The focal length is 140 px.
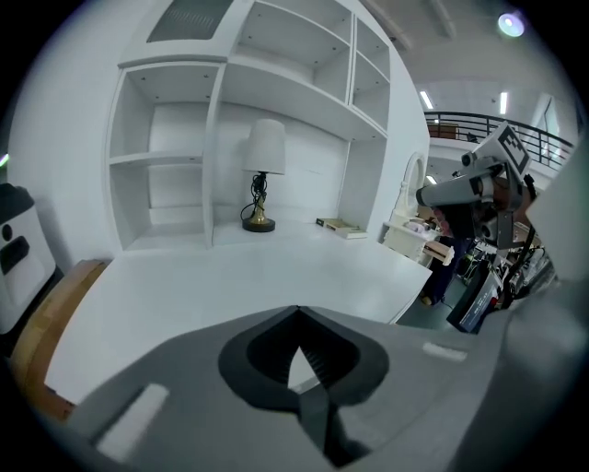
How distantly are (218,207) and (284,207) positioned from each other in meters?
0.305

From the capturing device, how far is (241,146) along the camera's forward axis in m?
0.483

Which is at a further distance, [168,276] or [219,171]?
[219,171]

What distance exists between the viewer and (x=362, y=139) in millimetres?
606

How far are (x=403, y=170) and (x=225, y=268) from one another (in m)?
1.634

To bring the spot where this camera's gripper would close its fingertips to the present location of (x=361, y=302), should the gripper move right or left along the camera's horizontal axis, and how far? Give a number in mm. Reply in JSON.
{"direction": "right", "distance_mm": 127}

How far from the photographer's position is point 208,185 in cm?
29.6

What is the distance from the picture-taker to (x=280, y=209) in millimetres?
665

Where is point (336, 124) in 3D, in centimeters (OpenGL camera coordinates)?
(18.7, 51.5, -51.5)

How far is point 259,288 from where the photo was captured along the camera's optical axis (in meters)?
0.262

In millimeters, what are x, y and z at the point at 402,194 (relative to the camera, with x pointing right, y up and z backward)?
(1107, 455, -1191)

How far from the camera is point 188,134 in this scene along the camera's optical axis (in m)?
0.368

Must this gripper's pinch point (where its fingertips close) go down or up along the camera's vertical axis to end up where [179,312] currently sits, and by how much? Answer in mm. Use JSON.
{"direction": "down", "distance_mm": 67}

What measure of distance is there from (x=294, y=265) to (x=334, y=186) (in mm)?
617

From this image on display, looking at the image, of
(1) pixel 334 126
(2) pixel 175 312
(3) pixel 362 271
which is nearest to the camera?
(2) pixel 175 312

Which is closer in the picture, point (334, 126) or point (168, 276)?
point (168, 276)

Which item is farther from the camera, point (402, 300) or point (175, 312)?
point (402, 300)

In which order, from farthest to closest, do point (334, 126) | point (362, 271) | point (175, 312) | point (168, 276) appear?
point (334, 126), point (362, 271), point (168, 276), point (175, 312)

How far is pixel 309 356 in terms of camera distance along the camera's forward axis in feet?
0.293

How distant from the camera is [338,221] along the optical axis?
2.523ft

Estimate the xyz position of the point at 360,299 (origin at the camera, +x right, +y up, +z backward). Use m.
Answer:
(0.137, -0.129, -0.264)

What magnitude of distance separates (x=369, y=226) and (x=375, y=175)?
0.262 metres

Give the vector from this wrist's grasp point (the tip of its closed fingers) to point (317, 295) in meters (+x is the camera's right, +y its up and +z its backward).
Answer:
(0.035, -0.061, -0.153)

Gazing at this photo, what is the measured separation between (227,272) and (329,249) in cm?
32.9

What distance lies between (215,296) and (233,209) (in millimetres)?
423

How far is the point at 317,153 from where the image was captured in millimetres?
645

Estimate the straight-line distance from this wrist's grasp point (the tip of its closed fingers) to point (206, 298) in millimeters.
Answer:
201
